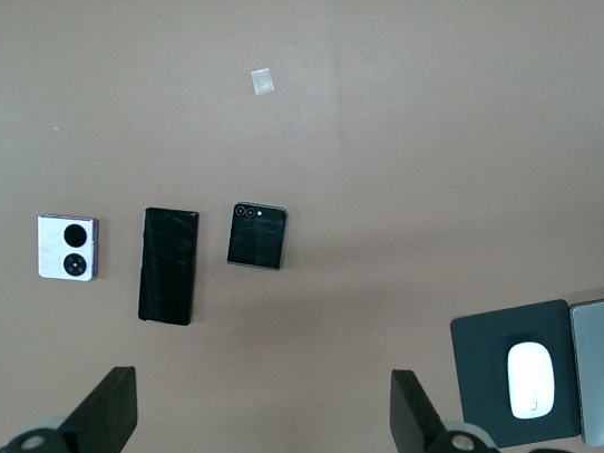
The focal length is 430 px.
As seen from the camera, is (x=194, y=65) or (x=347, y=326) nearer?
(x=194, y=65)

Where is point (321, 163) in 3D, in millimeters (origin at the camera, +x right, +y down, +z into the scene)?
(25, -83, 567)

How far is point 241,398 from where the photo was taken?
61.9 centimetres

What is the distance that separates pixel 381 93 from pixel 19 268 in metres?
0.55

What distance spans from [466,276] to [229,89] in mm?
401

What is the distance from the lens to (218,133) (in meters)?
0.56

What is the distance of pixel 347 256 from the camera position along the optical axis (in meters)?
0.59

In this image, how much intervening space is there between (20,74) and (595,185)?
0.77m

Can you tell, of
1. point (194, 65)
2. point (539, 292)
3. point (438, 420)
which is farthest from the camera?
point (539, 292)

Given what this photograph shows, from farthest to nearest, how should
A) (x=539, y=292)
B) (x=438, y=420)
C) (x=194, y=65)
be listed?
(x=539, y=292) > (x=194, y=65) > (x=438, y=420)

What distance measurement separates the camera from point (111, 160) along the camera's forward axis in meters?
0.57

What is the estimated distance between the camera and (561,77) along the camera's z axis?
548 mm

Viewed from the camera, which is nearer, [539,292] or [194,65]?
[194,65]

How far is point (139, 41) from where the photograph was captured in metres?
0.54

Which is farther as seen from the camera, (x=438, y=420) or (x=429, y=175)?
(x=429, y=175)

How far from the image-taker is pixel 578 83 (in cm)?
54.9

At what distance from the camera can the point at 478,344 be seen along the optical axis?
603 mm

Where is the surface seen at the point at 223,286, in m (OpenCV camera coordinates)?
(-0.108, 0.082, 0.594)

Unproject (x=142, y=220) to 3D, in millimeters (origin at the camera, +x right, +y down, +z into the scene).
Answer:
(-217, -8, 580)

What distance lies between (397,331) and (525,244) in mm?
208

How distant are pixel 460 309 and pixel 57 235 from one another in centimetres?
55.5

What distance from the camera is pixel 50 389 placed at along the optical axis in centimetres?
61.6

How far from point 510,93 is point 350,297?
13.28 inches
